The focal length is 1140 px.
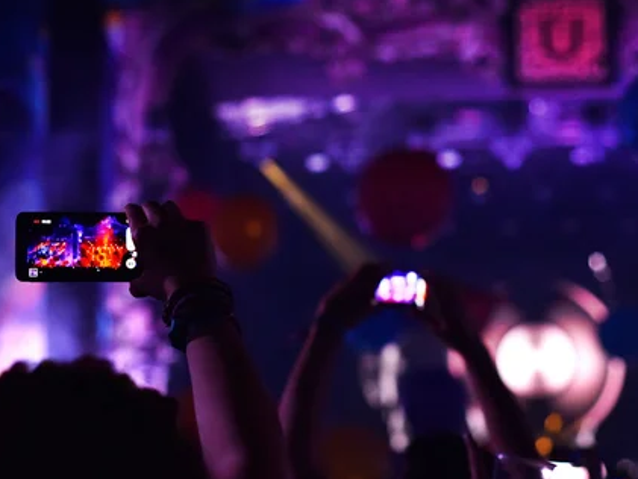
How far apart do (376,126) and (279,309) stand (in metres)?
1.52

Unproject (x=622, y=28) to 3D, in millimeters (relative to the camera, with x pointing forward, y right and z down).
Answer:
(6068, 1617, -1128)

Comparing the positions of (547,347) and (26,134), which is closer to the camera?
(26,134)

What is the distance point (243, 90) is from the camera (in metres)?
6.41

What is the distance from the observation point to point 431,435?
2084 millimetres

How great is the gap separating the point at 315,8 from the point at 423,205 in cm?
222

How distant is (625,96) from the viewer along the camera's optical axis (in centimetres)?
458

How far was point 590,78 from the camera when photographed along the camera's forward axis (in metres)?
5.83

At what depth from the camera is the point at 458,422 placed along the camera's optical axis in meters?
5.19

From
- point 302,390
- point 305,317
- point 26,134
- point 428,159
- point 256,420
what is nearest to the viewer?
point 256,420

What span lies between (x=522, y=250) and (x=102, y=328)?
3.14 m

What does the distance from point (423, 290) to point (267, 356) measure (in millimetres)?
5680

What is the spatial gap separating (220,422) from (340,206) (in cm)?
653

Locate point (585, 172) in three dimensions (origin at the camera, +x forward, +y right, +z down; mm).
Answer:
(7566, 1775, -449)

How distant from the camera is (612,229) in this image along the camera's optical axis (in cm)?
763

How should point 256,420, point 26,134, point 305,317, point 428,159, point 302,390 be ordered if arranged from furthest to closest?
1. point 305,317
2. point 26,134
3. point 428,159
4. point 302,390
5. point 256,420

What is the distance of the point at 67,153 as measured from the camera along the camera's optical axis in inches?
228

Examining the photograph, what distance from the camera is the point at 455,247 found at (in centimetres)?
768

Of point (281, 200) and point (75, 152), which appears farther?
point (281, 200)

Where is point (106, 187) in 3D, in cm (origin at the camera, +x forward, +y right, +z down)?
(601, -111, -27)

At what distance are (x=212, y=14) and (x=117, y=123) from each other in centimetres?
78

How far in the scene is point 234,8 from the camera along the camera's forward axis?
6166 mm
